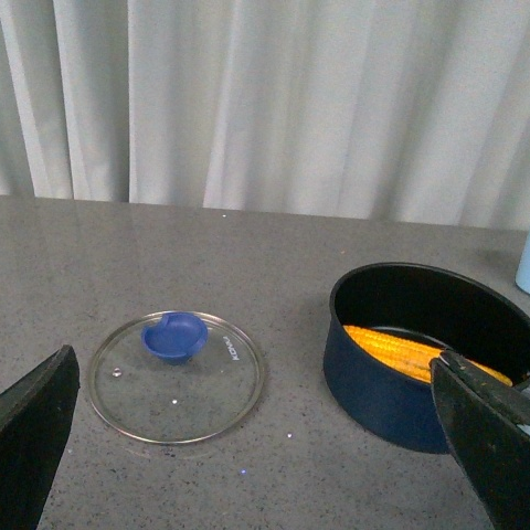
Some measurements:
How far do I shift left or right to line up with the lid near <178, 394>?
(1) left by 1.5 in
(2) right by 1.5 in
(1)
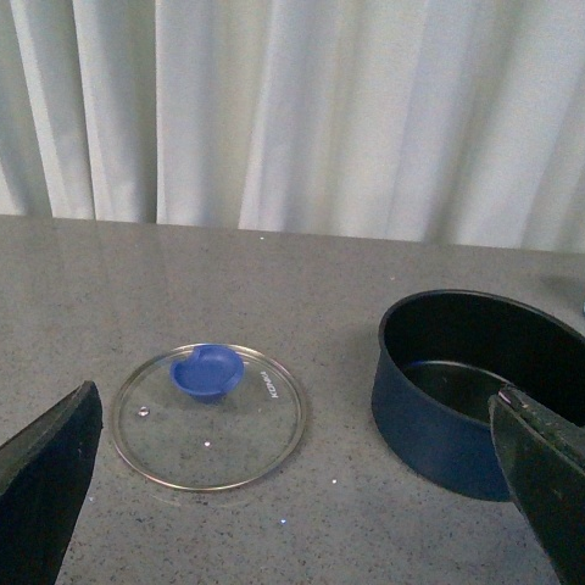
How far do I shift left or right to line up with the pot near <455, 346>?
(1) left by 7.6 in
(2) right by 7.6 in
(2)
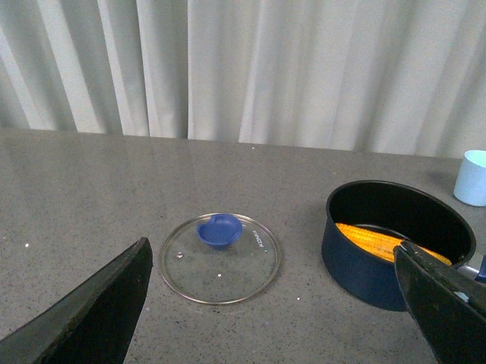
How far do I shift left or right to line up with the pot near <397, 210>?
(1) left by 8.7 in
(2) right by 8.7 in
(2)
